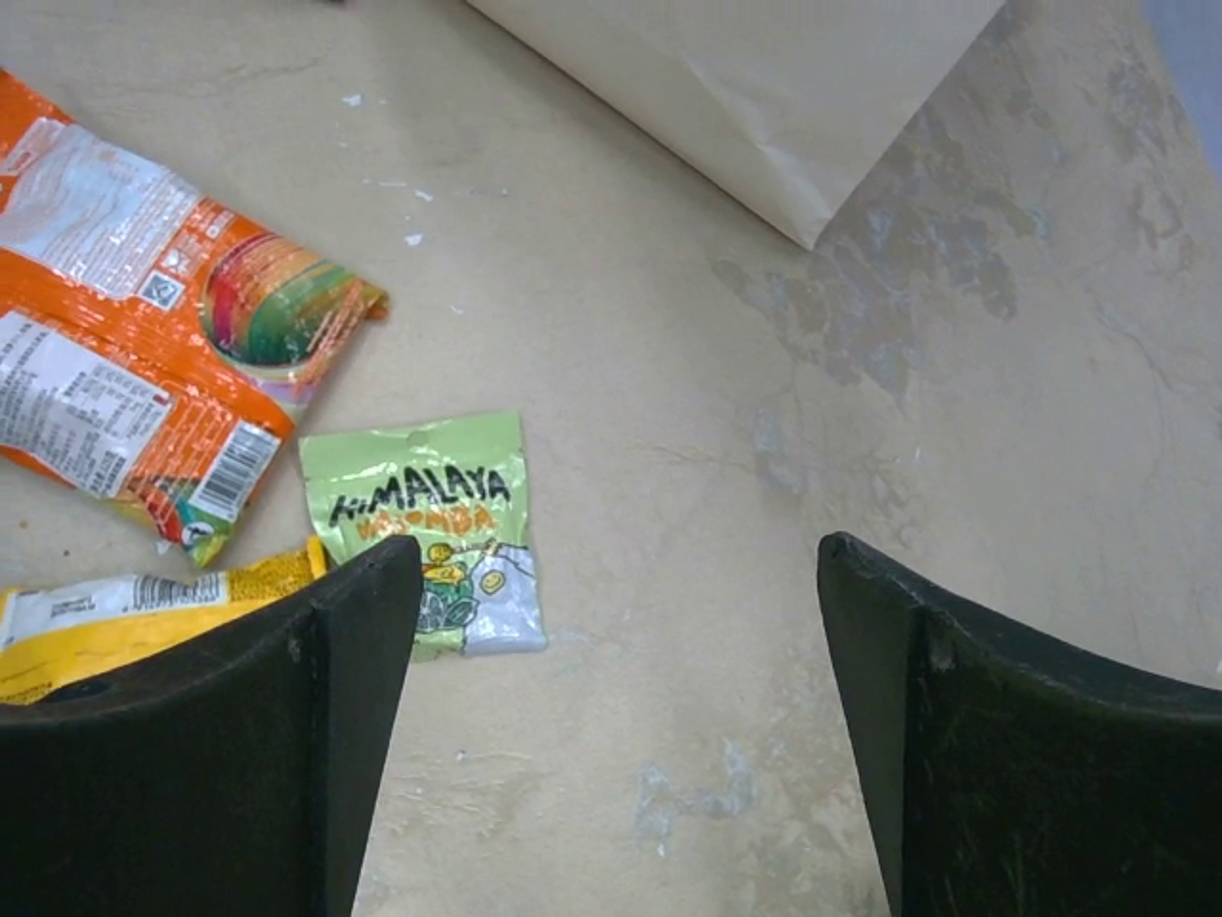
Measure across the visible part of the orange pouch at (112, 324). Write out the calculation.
Physical size ≈ 11.8 cm
Endpoints: (31, 466), (193, 187)
Size in pixels = √((193 − 31)² + (466 − 187)²) = 323 px
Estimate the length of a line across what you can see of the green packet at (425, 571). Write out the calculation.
Physical size ≈ 9.4 cm
Endpoints: (409, 429), (435, 655)
Size in pixels = √((435 − 409)² + (655 − 429)²) = 227 px
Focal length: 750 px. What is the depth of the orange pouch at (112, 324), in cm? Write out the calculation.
Depth = focal length × physical size ÷ size in pixels = 750 × 11.8 ÷ 323 = 27.4 cm
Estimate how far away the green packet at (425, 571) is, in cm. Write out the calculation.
Depth = focal length × physical size ÷ size in pixels = 750 × 9.4 ÷ 227 = 31.1 cm
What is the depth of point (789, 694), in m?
0.34
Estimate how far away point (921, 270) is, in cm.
39.5
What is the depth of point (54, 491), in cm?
28.8
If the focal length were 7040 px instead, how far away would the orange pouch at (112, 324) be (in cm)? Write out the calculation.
Depth = focal length × physical size ÷ size in pixels = 7040 × 11.8 ÷ 323 = 257.2 cm
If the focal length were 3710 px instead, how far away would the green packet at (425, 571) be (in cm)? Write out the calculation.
Depth = focal length × physical size ÷ size in pixels = 3710 × 9.4 ÷ 227 = 153.6 cm
